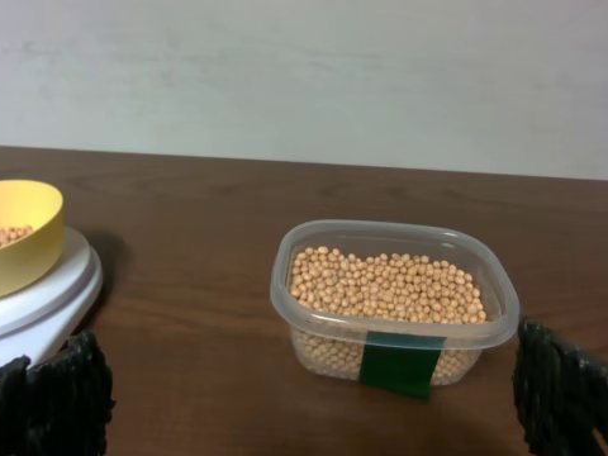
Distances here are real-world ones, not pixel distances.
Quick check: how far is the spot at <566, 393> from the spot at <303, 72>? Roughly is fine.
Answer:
about 21 inches
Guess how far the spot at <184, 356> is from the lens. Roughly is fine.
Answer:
about 12 inches
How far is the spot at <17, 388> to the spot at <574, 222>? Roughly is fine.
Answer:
about 22 inches
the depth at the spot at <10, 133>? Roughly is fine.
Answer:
about 24 inches
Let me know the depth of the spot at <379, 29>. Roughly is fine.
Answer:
about 21 inches
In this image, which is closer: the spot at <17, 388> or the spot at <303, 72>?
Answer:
the spot at <17, 388>
